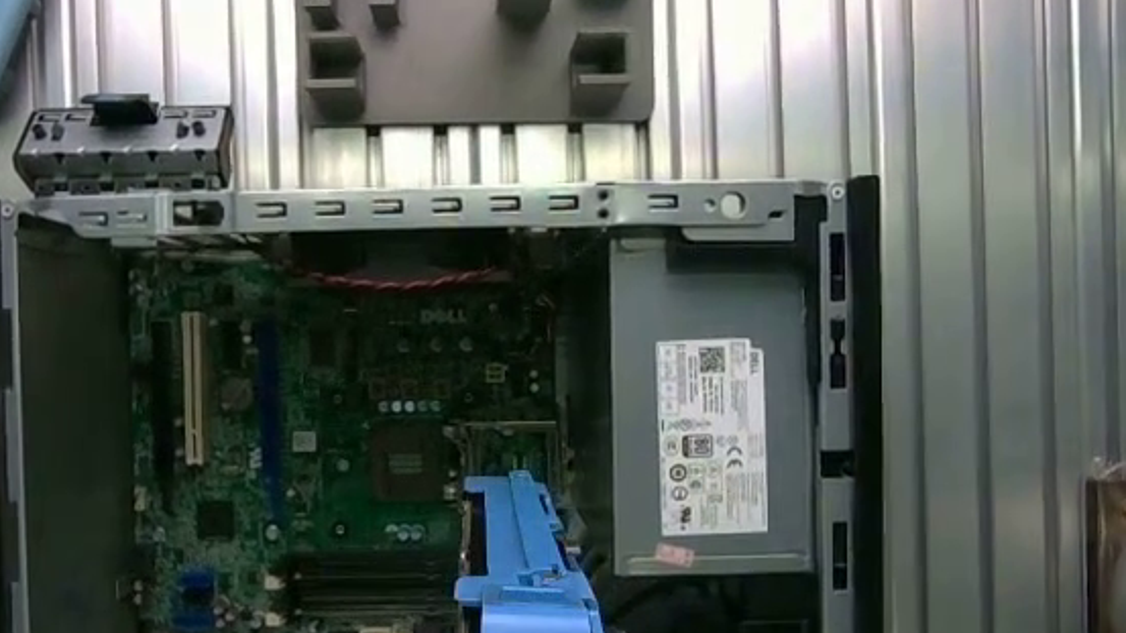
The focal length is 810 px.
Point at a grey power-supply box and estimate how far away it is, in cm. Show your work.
Location: (719, 440)
Opposite edges: (712, 573), (721, 239)
Size in pixels = √((721 - 712)² + (573 - 239)²) = 334 px
Real size ≈ 13.3 cm
Depth = focal length · real size / size in pixels = 810 · 13.3 / 334 = 32.3 cm
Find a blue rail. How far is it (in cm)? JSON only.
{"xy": [526, 631], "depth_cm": 12.3}
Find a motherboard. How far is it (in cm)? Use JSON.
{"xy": [355, 440], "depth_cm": 46.2}
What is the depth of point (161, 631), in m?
0.46
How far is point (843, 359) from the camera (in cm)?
30.9
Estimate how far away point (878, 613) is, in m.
0.31
